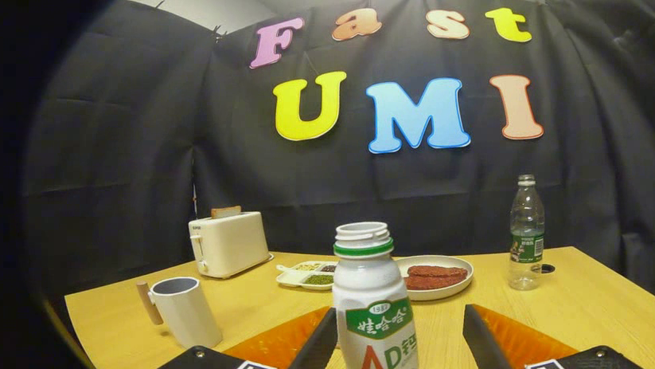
the table seen at x=605, y=309 observed depth	15cm
the surface at x=508, y=121 observed depth	66cm
the bottle seen at x=376, y=317 observed depth	13cm
the surface at x=375, y=25 observed depth	87cm
the surface at x=231, y=141 observed depth	106cm
the surface at x=521, y=312 observed depth	24cm
the surface at x=544, y=339 depth value	6cm
Distance (the bottle seen at x=376, y=317, the table seen at x=605, y=309)	33cm
